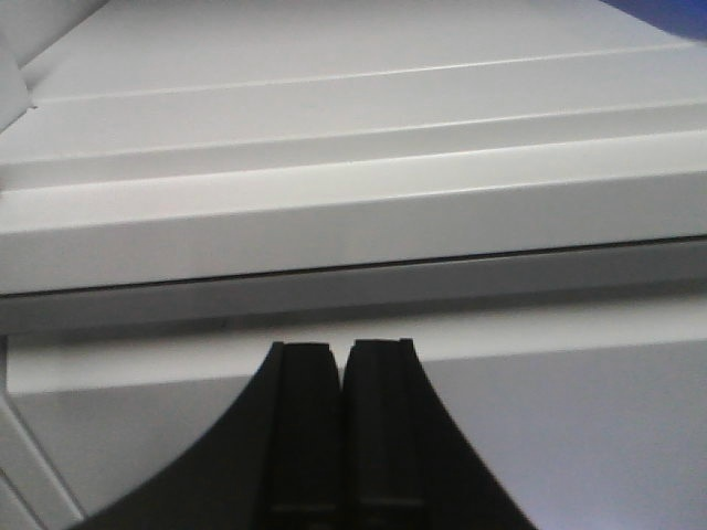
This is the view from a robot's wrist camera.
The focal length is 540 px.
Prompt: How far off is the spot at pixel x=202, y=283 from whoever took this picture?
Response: about 18.0 cm

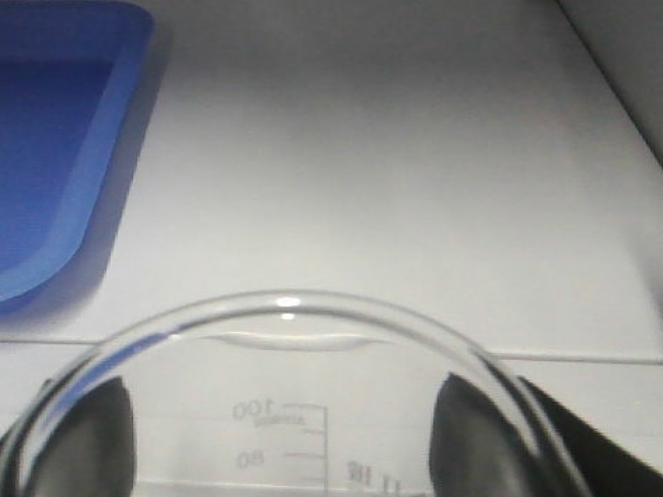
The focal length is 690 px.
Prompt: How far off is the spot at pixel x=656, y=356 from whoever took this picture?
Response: about 26.4 cm

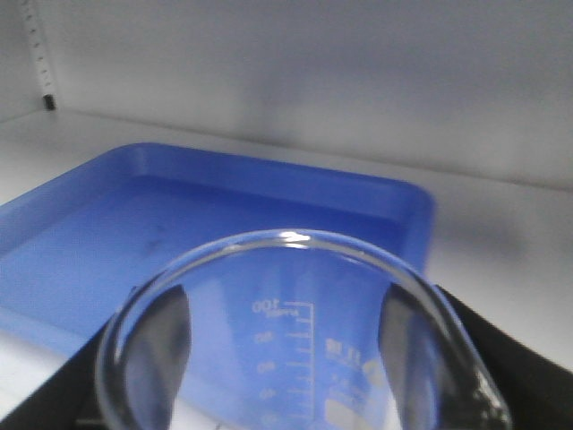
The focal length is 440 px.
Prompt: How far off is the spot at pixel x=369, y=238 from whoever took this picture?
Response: about 37.0 cm

